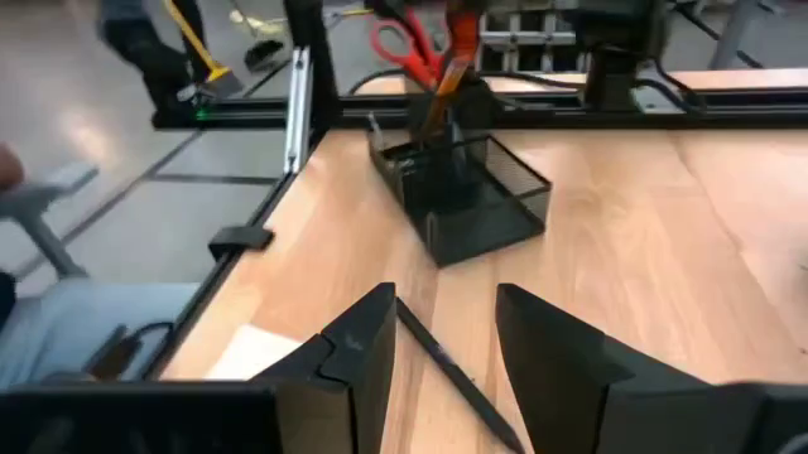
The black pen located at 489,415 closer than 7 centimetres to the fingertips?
Nope
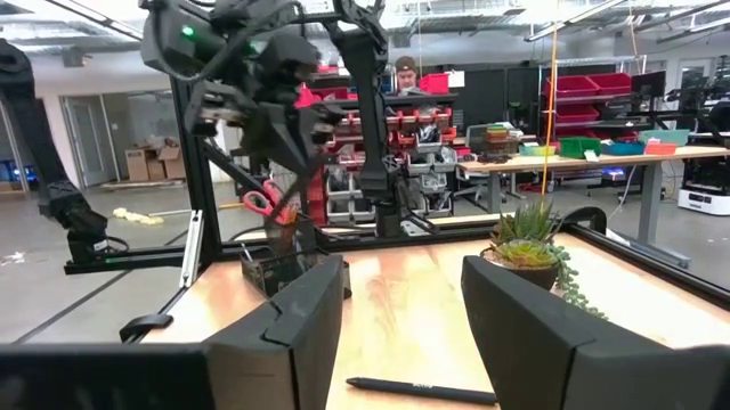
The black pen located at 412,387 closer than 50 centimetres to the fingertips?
Yep
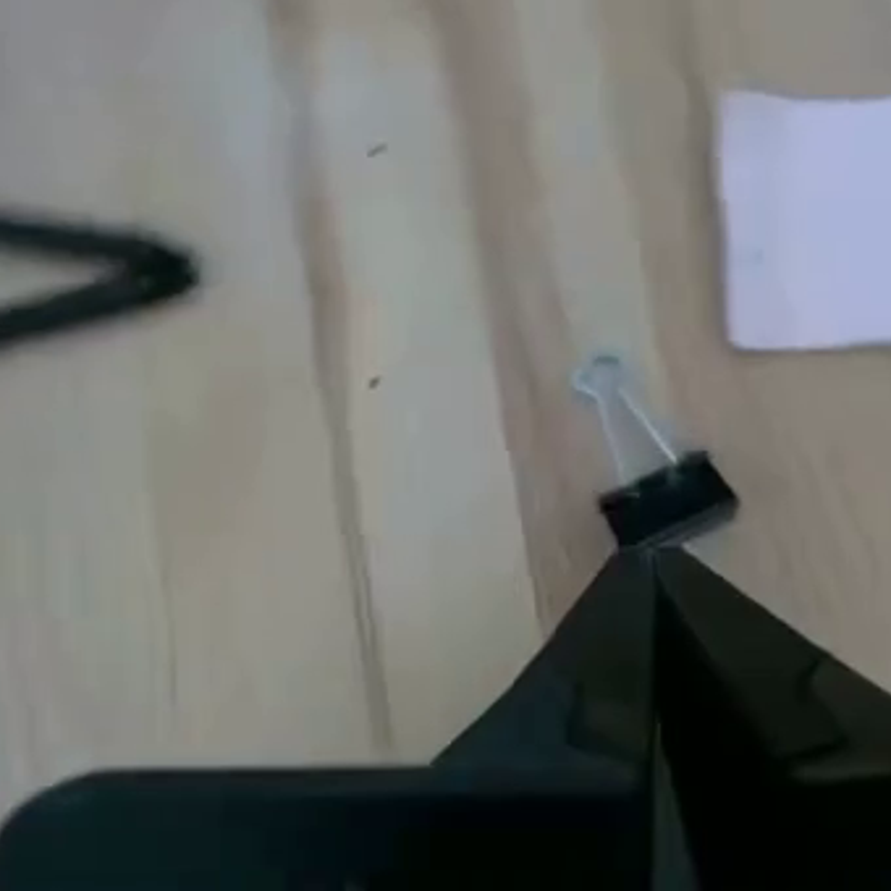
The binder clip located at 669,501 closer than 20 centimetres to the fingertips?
Yep
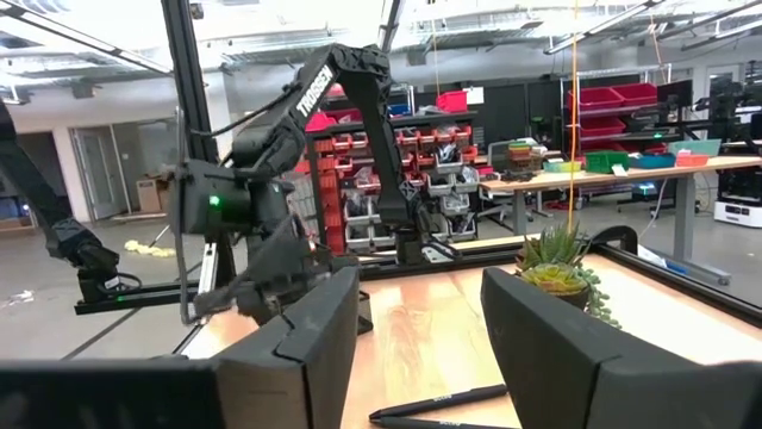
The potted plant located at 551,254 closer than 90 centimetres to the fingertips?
Yep
